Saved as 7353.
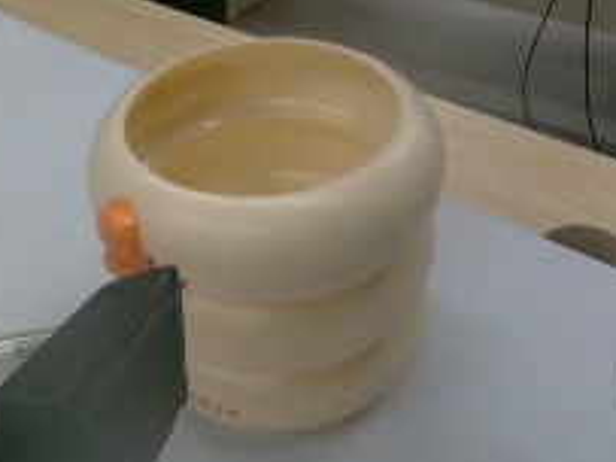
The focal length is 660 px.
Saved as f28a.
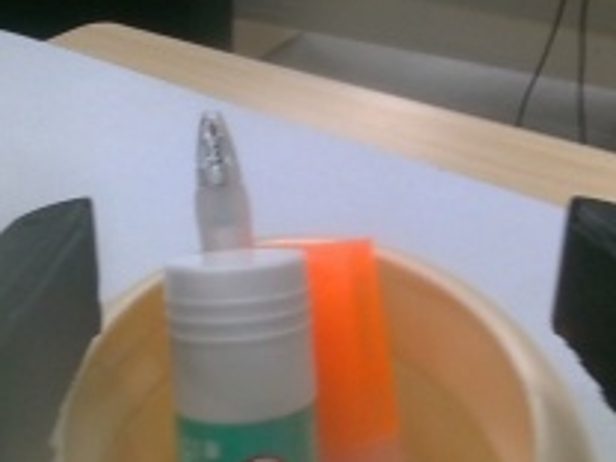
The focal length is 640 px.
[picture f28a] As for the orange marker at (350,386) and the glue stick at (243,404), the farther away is the orange marker.
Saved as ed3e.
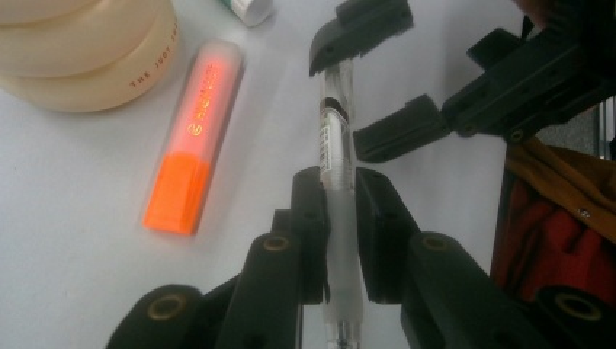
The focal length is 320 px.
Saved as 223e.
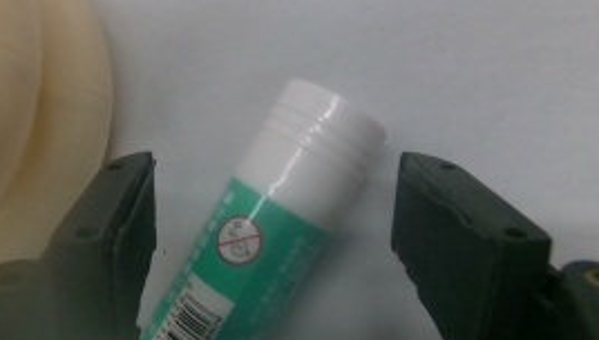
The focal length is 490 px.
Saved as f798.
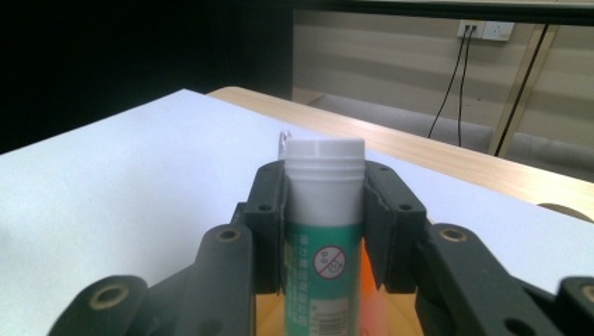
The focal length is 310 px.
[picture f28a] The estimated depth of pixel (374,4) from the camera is 153.9 centimeters.
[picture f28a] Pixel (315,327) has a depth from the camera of 12.6 centimeters.
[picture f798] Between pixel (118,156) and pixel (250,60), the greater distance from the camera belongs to pixel (250,60).
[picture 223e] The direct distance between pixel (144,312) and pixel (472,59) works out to 10.4 centimeters.
